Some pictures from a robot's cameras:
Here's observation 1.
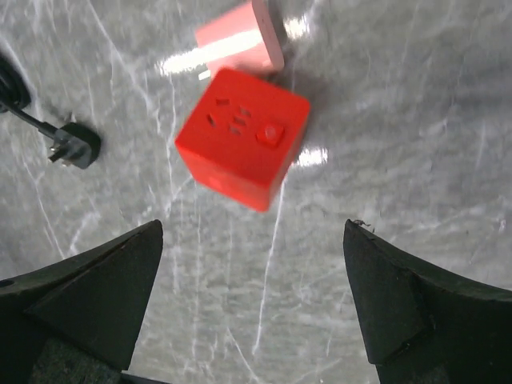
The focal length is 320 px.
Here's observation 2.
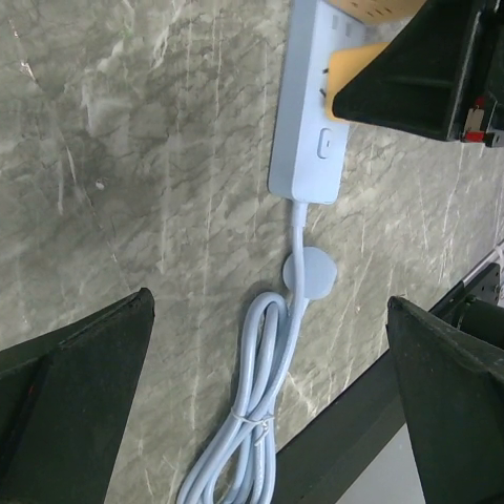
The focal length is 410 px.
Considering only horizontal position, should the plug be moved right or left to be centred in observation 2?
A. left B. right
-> A
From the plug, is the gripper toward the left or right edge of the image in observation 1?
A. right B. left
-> A
